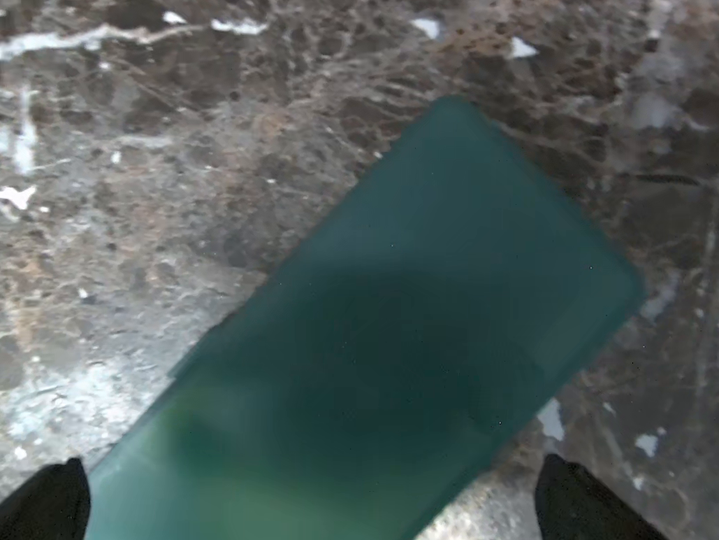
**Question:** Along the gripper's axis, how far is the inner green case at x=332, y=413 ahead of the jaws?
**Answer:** 1.4 inches

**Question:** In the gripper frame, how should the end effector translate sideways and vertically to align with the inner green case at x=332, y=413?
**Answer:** right by 0.3 inches and down by 1.0 inches

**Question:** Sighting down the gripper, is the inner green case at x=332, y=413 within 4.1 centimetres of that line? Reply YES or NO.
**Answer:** YES

